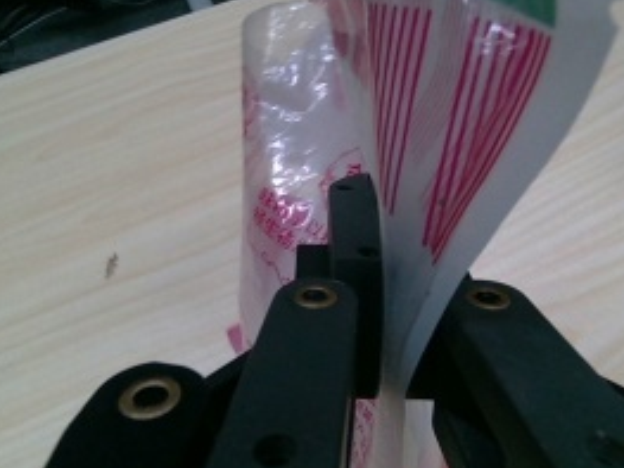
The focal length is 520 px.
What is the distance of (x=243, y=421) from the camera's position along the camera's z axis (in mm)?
54

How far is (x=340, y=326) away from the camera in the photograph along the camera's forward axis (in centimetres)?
7.0

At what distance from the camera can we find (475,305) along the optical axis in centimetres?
7.6

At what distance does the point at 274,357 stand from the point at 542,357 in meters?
0.03

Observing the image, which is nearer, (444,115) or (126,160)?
(444,115)

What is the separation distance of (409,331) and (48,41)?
5.724ft

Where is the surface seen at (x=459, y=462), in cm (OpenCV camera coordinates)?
(2.1, 3.2, 7.2)

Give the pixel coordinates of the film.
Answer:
(451, 89)

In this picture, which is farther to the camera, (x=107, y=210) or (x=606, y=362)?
(x=107, y=210)

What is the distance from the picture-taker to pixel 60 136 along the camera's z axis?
0.35 meters

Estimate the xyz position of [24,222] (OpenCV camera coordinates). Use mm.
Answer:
(-168, -7, 309)

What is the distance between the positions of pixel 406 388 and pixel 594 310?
0.639 feet

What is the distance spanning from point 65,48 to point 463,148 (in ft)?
5.53

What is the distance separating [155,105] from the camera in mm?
358

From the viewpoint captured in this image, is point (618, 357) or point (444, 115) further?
point (618, 357)

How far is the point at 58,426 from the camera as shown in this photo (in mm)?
237

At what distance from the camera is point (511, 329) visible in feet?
0.23

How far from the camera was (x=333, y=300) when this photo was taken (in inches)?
3.01
